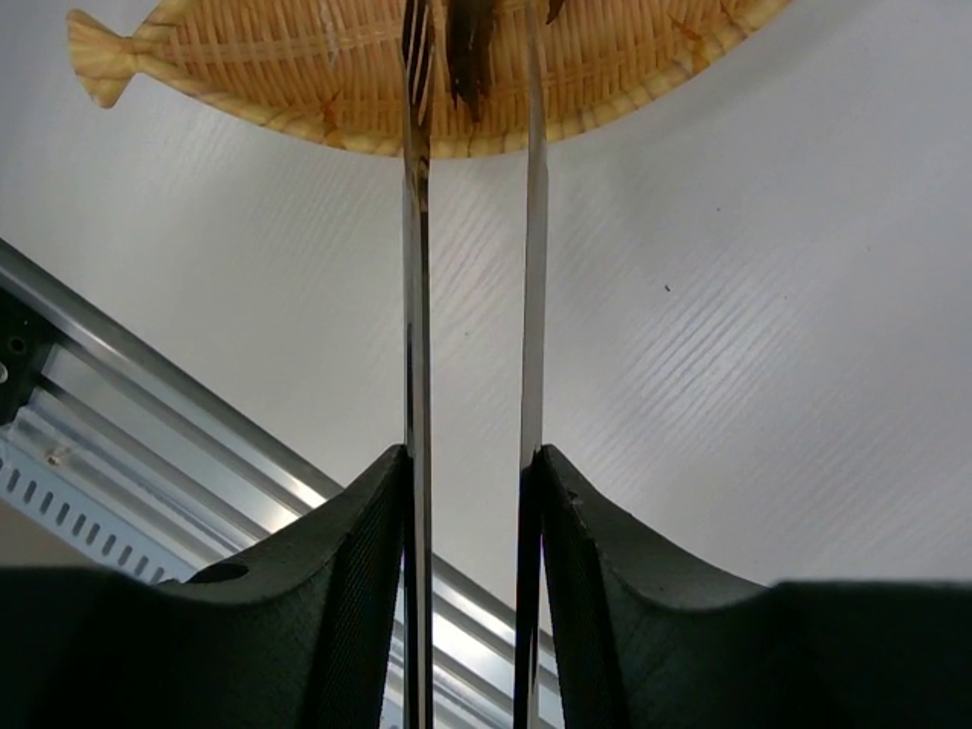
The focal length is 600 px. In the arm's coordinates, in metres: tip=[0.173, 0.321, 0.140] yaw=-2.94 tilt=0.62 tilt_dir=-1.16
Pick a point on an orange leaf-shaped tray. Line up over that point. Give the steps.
Orange leaf-shaped tray: pixel (309, 69)
Where the gripper would land: (514, 341)
Gap right in the picture ≈ -0.081 m
Gap up in the picture ≈ 0.110 m
Picture right, in the arm's axes = (cos(yaw), sin(yaw)) = (cos(-2.94), sin(-2.94)) = (-0.980, -0.200)
Picture up, in the arm's axes = (-sin(yaw), cos(yaw)) = (0.200, -0.980)
Move = gap right · picture right + gap up · picture up = -0.081 · (-0.980, -0.200) + 0.110 · (0.200, -0.980) = (0.101, -0.092) m
Goal = tip + move = (0.173, 0.321) + (0.101, -0.092) = (0.274, 0.229) m
Distance to move = √(0.101² + (-0.092)²) = 0.137 m
Lined up already (within 0.02 m)? 0.137 ≥ 0.02, so no
